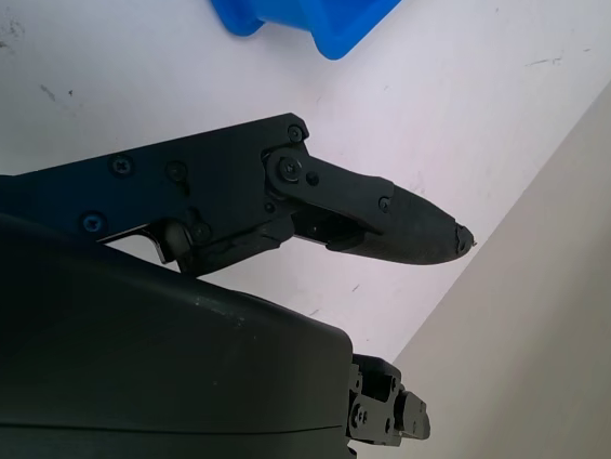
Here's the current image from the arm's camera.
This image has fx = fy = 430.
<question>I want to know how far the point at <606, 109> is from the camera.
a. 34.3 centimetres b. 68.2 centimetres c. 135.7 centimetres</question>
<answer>b.</answer>
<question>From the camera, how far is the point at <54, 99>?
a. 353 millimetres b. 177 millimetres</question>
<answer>b.</answer>
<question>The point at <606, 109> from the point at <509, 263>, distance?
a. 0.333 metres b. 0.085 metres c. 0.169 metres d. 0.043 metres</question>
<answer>a.</answer>
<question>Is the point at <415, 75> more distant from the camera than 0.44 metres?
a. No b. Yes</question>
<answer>a.</answer>
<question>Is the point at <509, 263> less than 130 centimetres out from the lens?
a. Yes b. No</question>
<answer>a.</answer>
